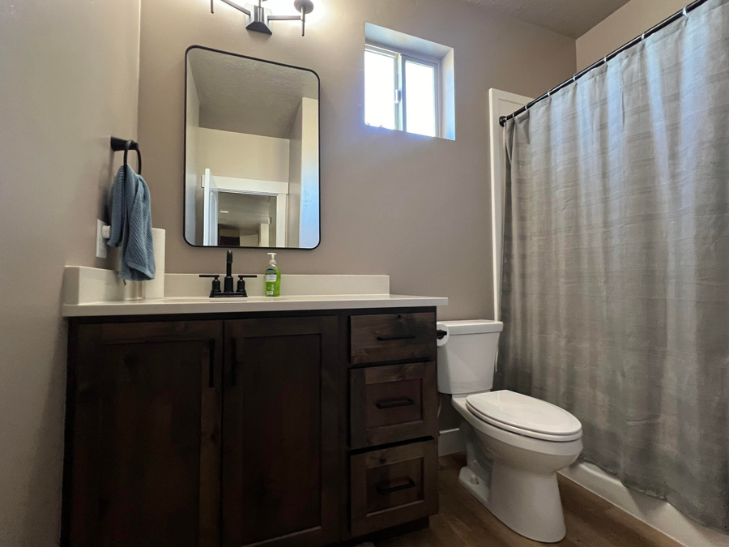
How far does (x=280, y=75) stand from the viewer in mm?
1646

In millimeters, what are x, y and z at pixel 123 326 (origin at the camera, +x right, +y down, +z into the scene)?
(-643, 140, 920)

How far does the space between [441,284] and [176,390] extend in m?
1.38

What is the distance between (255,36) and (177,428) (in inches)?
66.2

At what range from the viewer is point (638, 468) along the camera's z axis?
4.38 feet

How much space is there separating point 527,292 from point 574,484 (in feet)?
3.05

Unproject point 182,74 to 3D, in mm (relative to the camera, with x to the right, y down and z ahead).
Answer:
(-801, -876, 1511)

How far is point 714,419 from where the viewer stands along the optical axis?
1118 mm

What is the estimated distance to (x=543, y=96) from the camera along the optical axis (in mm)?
1803

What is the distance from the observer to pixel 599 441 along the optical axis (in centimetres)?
148

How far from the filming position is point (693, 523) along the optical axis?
1.19 metres

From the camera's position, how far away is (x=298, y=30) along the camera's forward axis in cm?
168

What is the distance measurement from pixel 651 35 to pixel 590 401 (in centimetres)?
154

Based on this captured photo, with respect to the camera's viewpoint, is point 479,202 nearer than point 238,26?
No

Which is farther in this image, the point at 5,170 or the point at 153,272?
the point at 153,272

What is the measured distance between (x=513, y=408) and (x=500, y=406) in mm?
49

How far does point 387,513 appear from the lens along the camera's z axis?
118cm

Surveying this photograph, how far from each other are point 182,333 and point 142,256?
312mm

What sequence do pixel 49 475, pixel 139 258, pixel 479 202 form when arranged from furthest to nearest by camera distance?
pixel 479 202 → pixel 139 258 → pixel 49 475

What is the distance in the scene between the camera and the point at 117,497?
0.91m

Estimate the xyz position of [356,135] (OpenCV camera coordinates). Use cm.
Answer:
(-4, -71, 177)

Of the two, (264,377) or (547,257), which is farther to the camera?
(547,257)

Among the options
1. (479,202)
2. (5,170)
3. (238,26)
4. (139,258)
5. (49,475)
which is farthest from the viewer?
(479,202)
